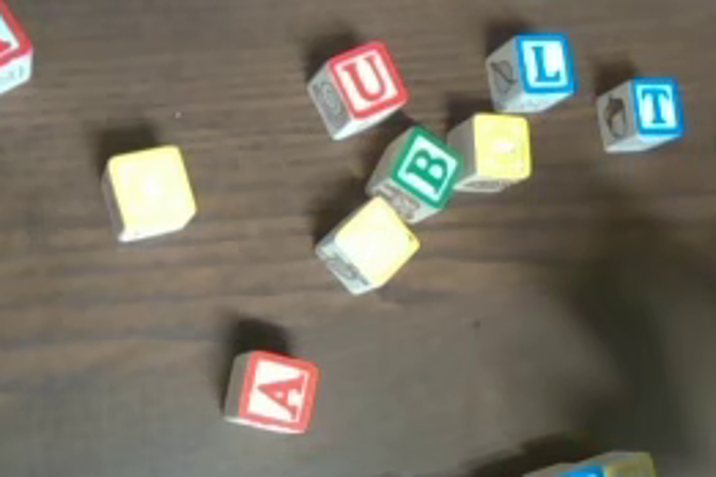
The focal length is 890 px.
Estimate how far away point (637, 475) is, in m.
0.443
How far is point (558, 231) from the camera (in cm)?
47.2
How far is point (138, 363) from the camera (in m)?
0.388
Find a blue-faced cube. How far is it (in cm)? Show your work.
Pixel: (530, 75)
Edges: (489, 72), (574, 72)
Span in the image = 574 - 489 = 85 px
True span: about 4.2 cm
Distance = focal length * true span / span in the image = 890 * 4.2 / 85 = 44.0 cm
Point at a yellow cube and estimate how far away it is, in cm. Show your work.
Pixel: (146, 190)
Edges: (138, 150), (158, 233)
Span in the image = sqrt((158 - 138)^2 + (233 - 150)^2) = 85 px
True span: about 3.4 cm
Distance = focal length * true span / span in the image = 890 * 3.4 / 85 = 35.6 cm
